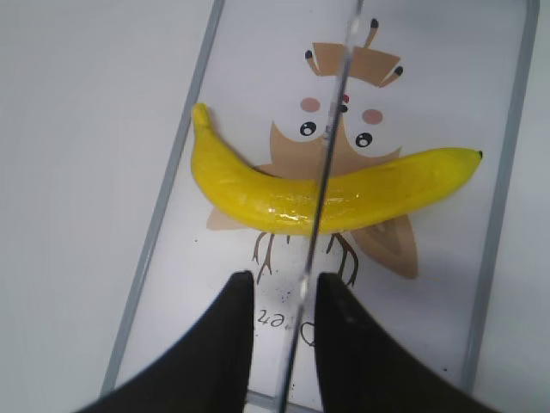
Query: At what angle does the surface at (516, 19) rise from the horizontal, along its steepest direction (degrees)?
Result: 2 deg
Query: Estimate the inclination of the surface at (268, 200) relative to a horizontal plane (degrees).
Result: 3 deg
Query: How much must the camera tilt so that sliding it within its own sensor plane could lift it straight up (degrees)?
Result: 81 deg
